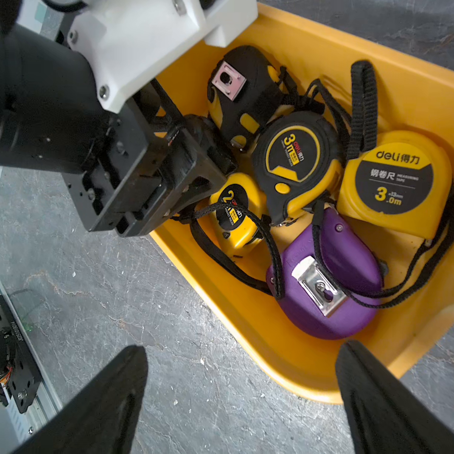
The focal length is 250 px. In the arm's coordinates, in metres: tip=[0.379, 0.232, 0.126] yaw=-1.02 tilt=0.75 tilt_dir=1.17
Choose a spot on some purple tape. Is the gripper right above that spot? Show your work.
Purple tape: at (327, 282)
Going straight down, the gripper lands at: (303, 316)
Gap right in the picture ~ 0.016 m
Gap up in the picture ~ 0.023 m
Picture right, in the arm's axes = (cos(yaw), sin(yaw)) = (cos(-1.02), sin(-1.02)) = (0.523, -0.852)
Picture up, in the arm's axes = (-sin(yaw), cos(yaw)) = (0.852, 0.523)
Move = gap right * picture right + gap up * picture up = 0.016 * (0.523, -0.852) + 0.023 * (0.852, 0.523) = (0.028, -0.002) m
Goal = tip + move = (0.379, 0.232) + (0.028, -0.002) = (0.407, 0.230) m
Distance to move = sqrt(0.028**2 + (-0.002)**2) = 0.028 m
Lined up (within 0.02 m)? 0.028 >= 0.02, so no
